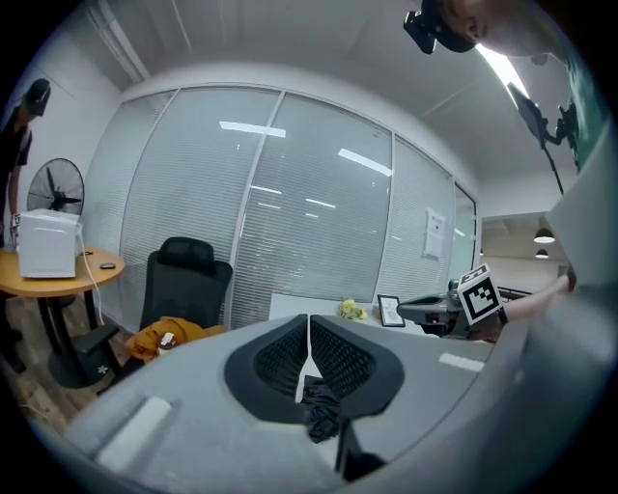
**Question:** Compute the depth of the spot at x=280, y=237 in camera coordinates.
(A) 3.384 m
(B) 1.801 m
(C) 0.958 m
(D) 6.361 m
**Answer:** C

**Question:** the depth at the spot at x=232, y=260?
(A) 1.898 m
(B) 0.891 m
**Answer:** B

**Question:** How much further from the camera does the spot at x=305, y=238 appear to be than the spot at x=199, y=286?
(A) 0.137 m
(B) 0.286 m
(C) 0.599 m
(D) 0.065 m
**Answer:** B

**Question:** Check: the spot at x=403, y=158 nearer than 2.7 m to camera?
(A) No
(B) Yes
**Answer:** B

**Question:** how far away is the spot at x=305, y=238 from the spot at x=403, y=158
(A) 0.730 m
(B) 1.270 m
**Answer:** B

**Question:** If I'm looking through this camera, how far away is the spot at x=351, y=214?
(A) 1.051 m
(B) 0.479 m
**Answer:** A

